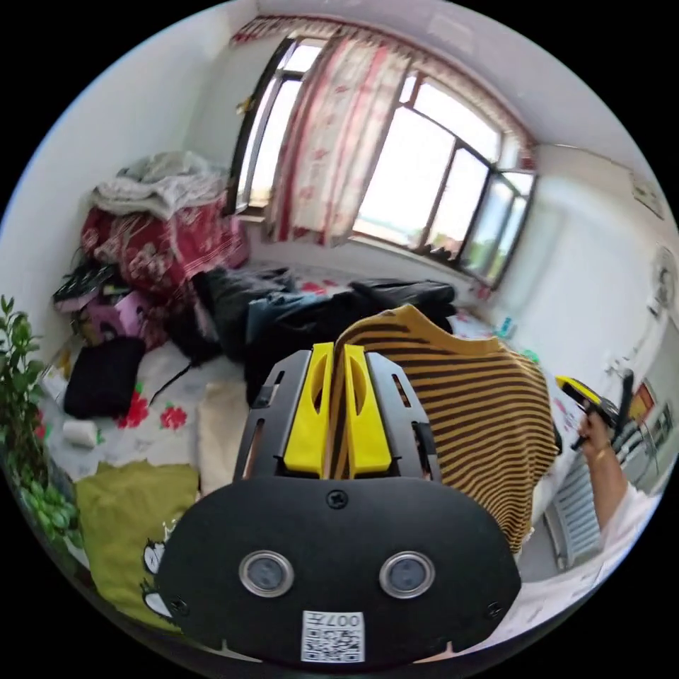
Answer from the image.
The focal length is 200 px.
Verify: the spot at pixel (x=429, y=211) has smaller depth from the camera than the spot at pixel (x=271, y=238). No
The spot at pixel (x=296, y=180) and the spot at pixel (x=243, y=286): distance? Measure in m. 1.23 m
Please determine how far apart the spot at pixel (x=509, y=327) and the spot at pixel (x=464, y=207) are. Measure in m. 1.49 m
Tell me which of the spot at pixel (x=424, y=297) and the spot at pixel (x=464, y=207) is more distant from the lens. The spot at pixel (x=464, y=207)
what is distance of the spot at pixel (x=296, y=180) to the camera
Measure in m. 1.16 m
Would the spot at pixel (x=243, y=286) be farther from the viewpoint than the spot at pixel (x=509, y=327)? No
